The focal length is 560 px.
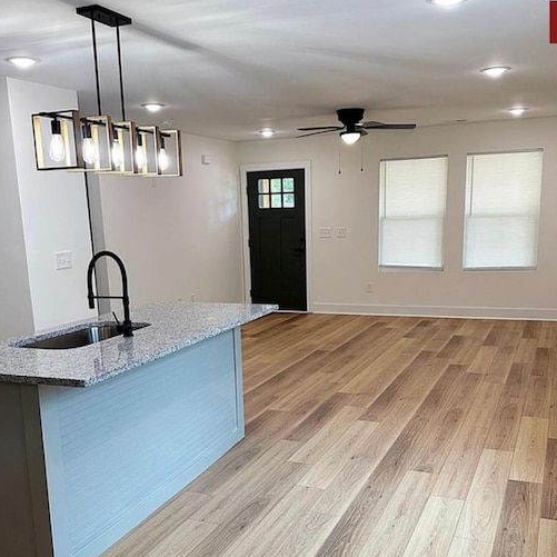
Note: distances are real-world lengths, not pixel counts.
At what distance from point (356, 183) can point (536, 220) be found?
7.22 ft

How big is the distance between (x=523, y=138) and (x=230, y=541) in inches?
227

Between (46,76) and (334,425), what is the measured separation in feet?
9.98

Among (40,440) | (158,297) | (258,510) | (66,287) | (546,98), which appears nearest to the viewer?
(40,440)

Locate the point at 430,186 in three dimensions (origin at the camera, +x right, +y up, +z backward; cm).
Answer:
(190, 115, -697)

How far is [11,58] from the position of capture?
325 centimetres

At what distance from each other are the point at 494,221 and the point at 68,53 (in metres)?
5.25

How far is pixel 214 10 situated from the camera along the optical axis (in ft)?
8.23

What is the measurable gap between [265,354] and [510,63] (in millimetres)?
3411

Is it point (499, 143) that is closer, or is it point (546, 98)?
point (546, 98)

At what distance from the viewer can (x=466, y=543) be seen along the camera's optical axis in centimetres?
245

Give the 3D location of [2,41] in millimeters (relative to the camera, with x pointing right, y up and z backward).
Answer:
(-1456, 1250, -2925)

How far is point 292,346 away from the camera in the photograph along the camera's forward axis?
19.7ft

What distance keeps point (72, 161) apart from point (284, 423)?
2278 mm

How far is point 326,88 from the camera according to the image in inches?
169

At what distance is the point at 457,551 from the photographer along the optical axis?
238 cm

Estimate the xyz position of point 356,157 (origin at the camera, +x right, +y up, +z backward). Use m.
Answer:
(1.01, 1.57, -7.24)

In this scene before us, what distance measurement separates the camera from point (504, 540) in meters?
2.45

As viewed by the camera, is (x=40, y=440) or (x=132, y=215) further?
(x=132, y=215)

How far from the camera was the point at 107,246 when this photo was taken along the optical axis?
5521mm

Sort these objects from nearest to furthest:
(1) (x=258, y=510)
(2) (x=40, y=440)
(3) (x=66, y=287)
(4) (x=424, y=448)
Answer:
(2) (x=40, y=440) → (1) (x=258, y=510) → (4) (x=424, y=448) → (3) (x=66, y=287)

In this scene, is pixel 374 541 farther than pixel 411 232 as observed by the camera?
No

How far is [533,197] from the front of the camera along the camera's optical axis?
6558 millimetres
